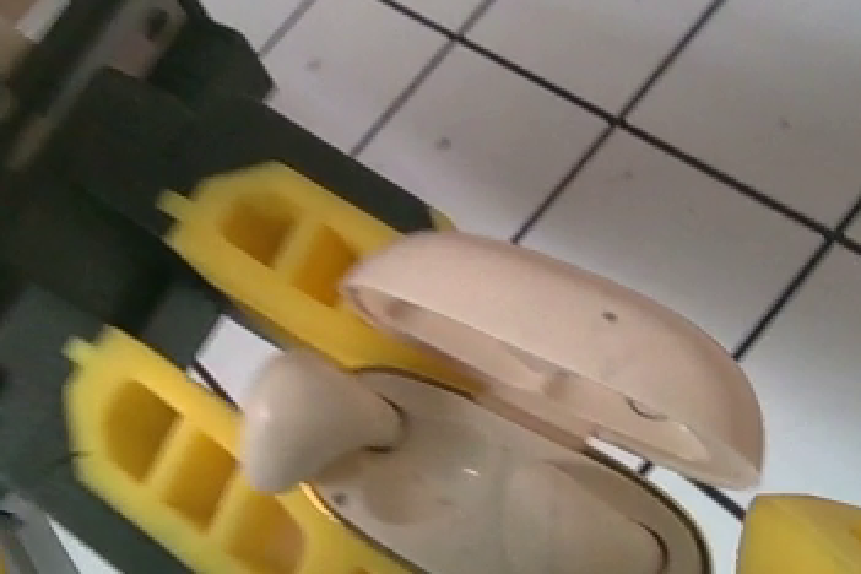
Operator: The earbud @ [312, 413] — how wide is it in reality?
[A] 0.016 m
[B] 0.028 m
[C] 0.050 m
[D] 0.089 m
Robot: [A]
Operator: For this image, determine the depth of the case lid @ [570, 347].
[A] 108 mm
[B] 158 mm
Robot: [A]
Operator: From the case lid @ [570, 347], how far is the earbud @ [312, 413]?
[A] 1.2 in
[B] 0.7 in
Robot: [A]
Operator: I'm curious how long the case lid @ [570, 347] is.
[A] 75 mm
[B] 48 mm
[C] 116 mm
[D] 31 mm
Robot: [B]
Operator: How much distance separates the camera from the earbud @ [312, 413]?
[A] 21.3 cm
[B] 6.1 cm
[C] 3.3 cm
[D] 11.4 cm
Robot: [D]
